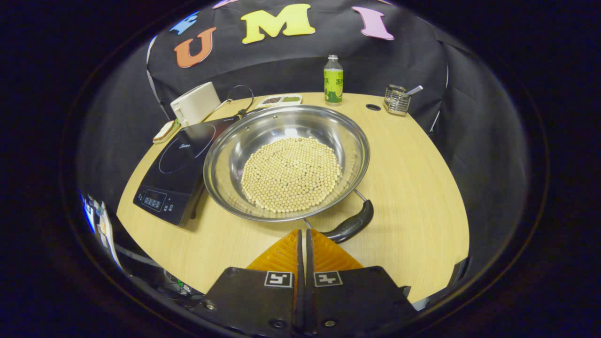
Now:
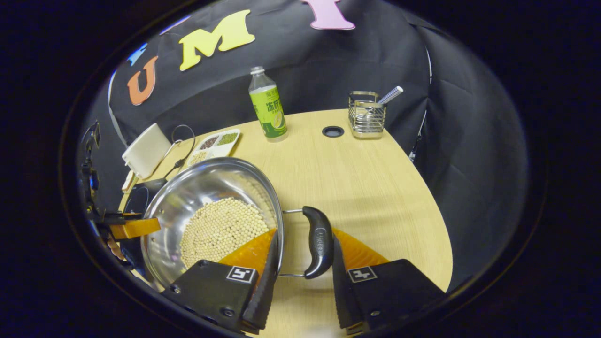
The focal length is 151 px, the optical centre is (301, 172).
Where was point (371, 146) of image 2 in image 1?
[400, 120]
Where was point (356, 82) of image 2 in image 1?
[387, 79]
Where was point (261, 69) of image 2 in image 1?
[335, 57]
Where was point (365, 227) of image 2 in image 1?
[401, 156]
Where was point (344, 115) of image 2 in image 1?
[379, 99]
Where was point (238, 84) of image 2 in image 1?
[296, 63]
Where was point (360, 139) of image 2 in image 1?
[392, 114]
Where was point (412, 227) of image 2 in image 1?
[427, 162]
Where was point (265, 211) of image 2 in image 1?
[346, 135]
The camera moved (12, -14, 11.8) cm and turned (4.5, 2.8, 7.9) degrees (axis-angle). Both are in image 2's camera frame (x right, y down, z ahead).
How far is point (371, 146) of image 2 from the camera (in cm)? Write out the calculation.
In image 1: (400, 120)
Lens distortion: too large to triangulate
Estimated depth ≈ 30.7 cm
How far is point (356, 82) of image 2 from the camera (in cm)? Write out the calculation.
In image 1: (387, 79)
Lens distortion: too large to triangulate
Estimated depth ≈ 47.6 cm
